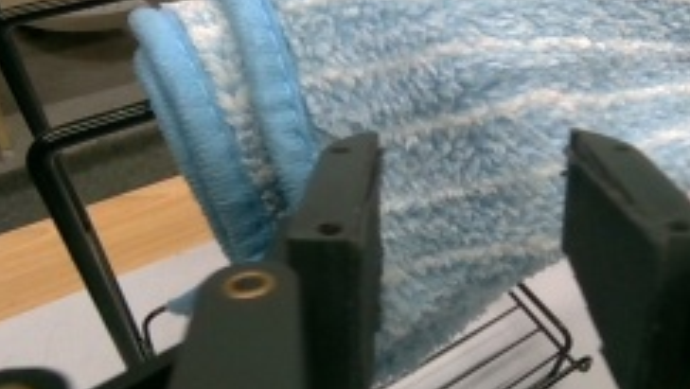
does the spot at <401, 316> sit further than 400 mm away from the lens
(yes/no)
no
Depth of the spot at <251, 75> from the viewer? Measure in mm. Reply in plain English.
Maybe 136 mm.
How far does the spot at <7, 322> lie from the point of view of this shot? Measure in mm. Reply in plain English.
Approximately 405 mm.
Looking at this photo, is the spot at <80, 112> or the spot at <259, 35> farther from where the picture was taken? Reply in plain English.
The more distant is the spot at <80, 112>.
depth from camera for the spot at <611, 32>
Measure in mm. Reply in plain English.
I'd say 153 mm.
